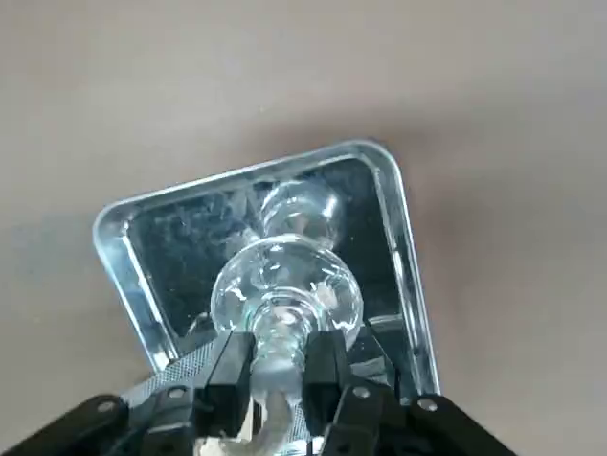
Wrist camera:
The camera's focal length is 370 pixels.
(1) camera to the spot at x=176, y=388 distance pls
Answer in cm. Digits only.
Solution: 10.4
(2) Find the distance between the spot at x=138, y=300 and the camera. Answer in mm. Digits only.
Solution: 269
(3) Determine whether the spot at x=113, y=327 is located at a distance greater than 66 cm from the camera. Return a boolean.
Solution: false
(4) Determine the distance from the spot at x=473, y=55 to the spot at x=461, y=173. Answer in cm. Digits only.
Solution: 7.2
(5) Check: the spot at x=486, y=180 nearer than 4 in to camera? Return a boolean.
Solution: false
